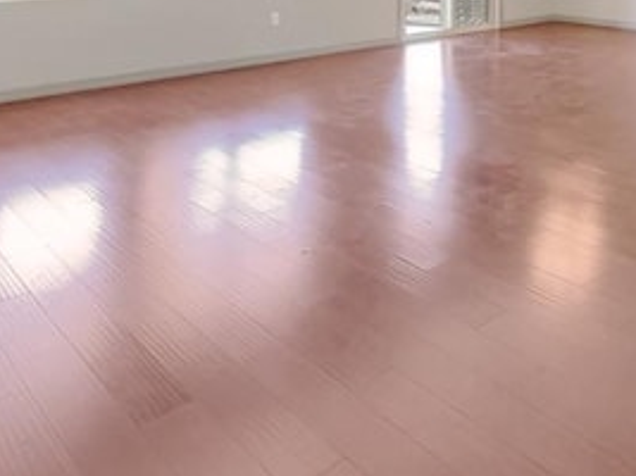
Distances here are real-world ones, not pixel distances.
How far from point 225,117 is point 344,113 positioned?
79 cm

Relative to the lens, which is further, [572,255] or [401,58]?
[401,58]

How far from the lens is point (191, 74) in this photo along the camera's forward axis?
7221 millimetres

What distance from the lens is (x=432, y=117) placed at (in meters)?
5.30

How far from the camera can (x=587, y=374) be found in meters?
2.18

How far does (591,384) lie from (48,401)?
142 cm

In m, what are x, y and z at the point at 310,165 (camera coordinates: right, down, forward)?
(-0.03, -0.40, 4.35)

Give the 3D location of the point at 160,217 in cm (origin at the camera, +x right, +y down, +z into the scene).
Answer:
(-65, -11, 367)

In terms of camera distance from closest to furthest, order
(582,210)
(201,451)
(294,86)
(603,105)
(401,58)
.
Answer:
(201,451), (582,210), (603,105), (294,86), (401,58)

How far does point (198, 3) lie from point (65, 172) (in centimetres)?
316

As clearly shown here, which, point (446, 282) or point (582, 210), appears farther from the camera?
point (582, 210)

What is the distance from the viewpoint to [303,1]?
776 cm

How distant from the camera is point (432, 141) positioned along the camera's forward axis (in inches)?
185

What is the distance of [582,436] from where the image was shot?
1.93 m

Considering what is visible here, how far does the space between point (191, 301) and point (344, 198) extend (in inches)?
44.7

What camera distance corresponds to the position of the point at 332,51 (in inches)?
319

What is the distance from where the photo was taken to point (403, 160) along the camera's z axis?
4.34 m

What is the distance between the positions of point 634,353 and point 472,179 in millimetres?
1808

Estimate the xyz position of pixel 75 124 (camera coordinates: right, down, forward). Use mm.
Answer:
(-1536, -765, 5534)

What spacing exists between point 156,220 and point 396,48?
209 inches

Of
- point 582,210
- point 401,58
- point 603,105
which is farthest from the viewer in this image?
point 401,58

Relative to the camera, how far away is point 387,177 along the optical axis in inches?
160

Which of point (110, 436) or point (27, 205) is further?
point (27, 205)
